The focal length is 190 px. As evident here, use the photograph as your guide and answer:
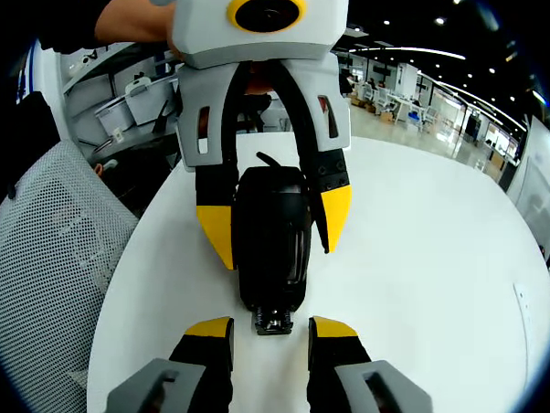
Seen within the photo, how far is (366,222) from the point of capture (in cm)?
21.0

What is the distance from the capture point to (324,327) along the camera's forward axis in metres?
0.082

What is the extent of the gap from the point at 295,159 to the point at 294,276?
283mm

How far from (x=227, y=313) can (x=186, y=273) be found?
57 millimetres

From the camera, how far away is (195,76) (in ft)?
0.285

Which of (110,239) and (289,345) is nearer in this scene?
(289,345)

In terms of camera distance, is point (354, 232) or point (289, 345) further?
point (354, 232)

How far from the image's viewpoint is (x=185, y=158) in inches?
4.01

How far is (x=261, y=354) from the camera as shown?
0.109 meters

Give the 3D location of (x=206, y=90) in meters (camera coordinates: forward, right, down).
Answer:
(0.091, -0.038, -0.067)

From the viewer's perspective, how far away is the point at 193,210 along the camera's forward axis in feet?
0.753

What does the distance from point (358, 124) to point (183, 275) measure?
3.562 metres

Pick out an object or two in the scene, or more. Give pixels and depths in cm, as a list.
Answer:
- case (269, 236): 10.2 cm

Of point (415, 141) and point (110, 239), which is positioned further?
point (415, 141)

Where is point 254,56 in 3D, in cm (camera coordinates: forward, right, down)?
(8.0, -1.0, -8.1)

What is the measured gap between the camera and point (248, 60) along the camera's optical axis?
0.088 metres

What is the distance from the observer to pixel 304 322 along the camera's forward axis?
0.129 meters

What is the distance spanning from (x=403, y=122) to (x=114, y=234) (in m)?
4.827
